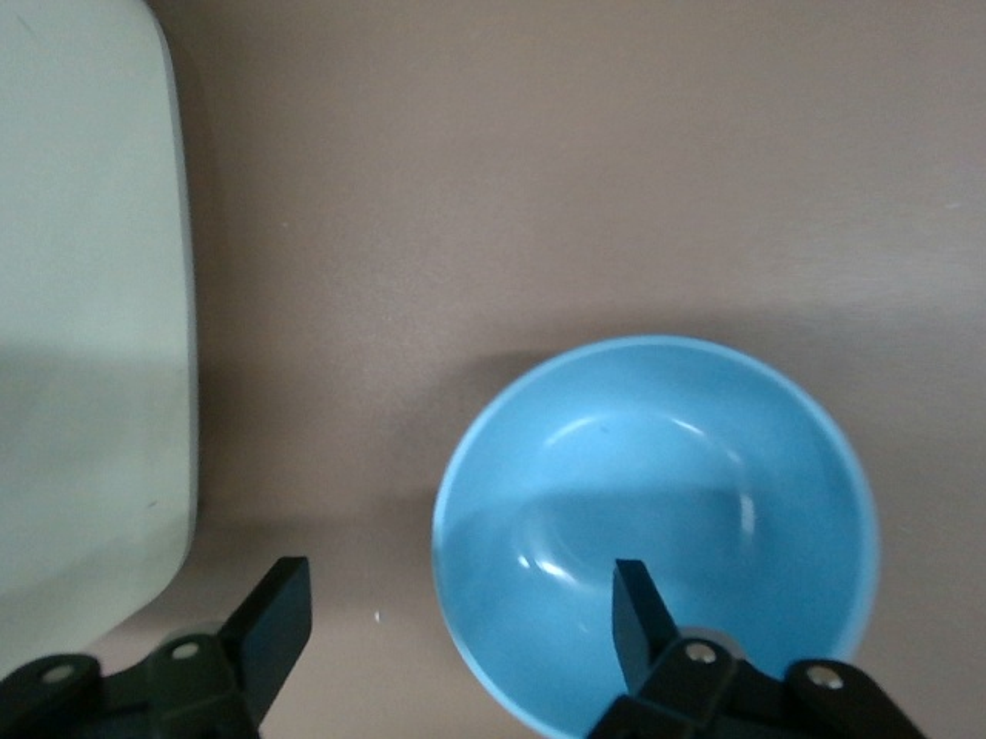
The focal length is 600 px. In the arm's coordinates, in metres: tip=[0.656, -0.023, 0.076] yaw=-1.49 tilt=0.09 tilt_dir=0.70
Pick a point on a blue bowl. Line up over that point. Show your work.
Blue bowl: at (669, 453)
Going straight down, the gripper lands at: (473, 558)
Gap right in the image ~ 0.070 m
Gap up in the image ~ 0.032 m
Image right, in the arm's axes = (cos(yaw), sin(yaw)) = (cos(-1.49), sin(-1.49)) = (0.081, -0.997)
Image up, in the arm's axes = (-sin(yaw), cos(yaw)) = (0.997, 0.081)
Move = gap right * image right + gap up * image up = 0.070 * (0.081, -0.997) + 0.032 * (0.997, 0.081) = (0.038, -0.067) m
Target = tip + move = (0.656, -0.023) + (0.038, -0.067) = (0.694, -0.090) m
Distance to move = sqrt(0.038**2 + (-0.067)**2) = 0.077 m
Already lined up (within 0.02 m)? 0.077 >= 0.02, so no
